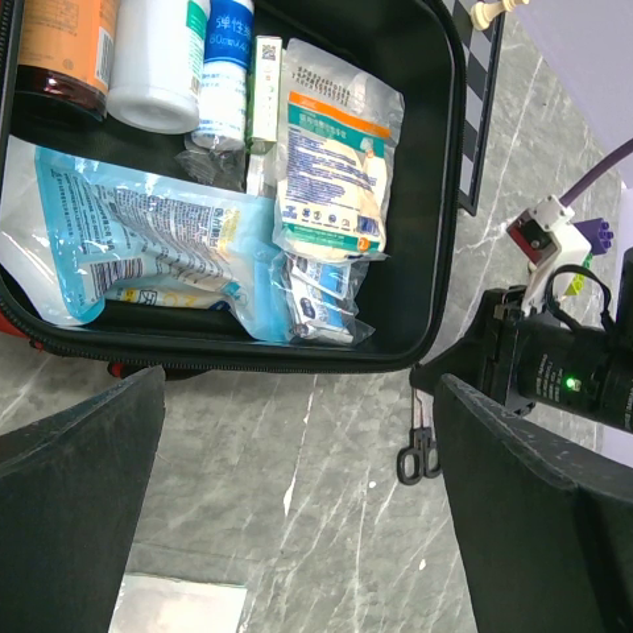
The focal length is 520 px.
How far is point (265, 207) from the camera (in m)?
0.31
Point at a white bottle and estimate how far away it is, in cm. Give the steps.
Pixel: (160, 33)
Edges: (115, 60), (201, 68)
Apparent size = sqrt((201 - 115)^2 + (68 - 60)^2) = 86 px
True size ≈ 4.0 cm
Distance = focal length * true size / apparent size = 520 * 4.0 / 86 = 24.2 cm
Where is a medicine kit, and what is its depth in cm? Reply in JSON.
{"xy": [198, 185], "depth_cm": 28.9}
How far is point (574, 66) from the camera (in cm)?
68.4
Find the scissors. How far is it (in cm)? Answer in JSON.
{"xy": [418, 462], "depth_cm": 45.7}
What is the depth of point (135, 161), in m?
0.28
